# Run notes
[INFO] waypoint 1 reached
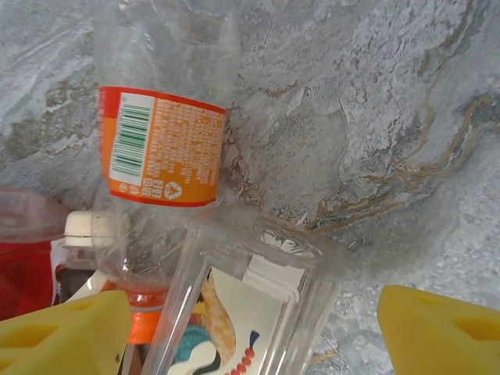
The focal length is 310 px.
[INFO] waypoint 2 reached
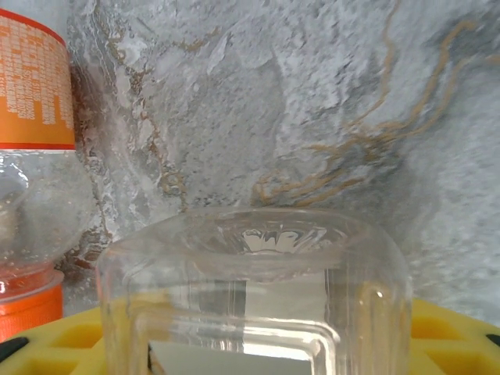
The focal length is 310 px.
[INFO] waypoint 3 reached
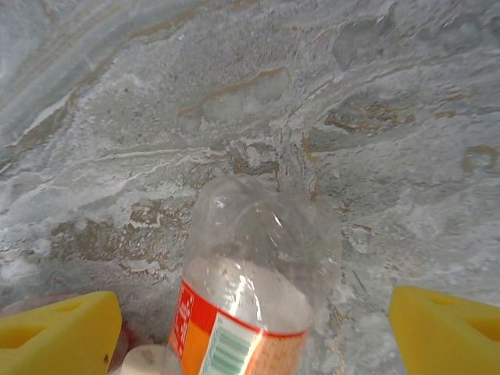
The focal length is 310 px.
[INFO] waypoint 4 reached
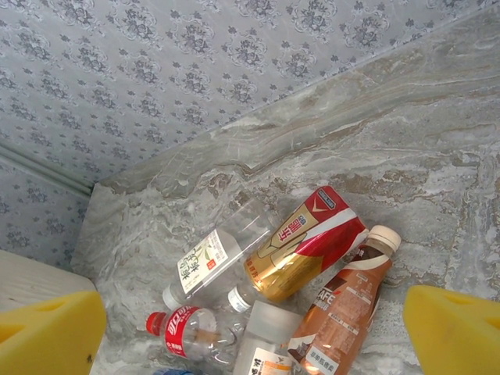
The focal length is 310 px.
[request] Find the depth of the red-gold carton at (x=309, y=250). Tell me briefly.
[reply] Estimated at 32.6 centimeters.
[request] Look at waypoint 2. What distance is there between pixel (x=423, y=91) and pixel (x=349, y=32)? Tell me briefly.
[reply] Around 3.0 centimeters, point to point.
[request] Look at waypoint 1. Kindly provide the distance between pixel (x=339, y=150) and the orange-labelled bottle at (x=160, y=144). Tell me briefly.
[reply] Roughly 8.2 centimeters.
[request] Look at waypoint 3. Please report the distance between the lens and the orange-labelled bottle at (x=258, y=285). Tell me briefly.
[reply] That's 10.9 centimeters.
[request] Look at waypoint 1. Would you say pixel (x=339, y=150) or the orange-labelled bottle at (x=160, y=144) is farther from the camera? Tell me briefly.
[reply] It would be pixel (x=339, y=150).
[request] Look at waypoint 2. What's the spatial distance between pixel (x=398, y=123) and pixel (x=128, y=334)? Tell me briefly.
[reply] Roughly 9.3 centimeters in a straight line.
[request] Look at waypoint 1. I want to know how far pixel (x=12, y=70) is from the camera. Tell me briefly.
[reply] I'd say 21.5 centimeters.
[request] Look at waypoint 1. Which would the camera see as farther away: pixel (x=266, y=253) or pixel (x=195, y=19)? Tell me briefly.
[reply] Pixel (x=195, y=19) sits farther back.
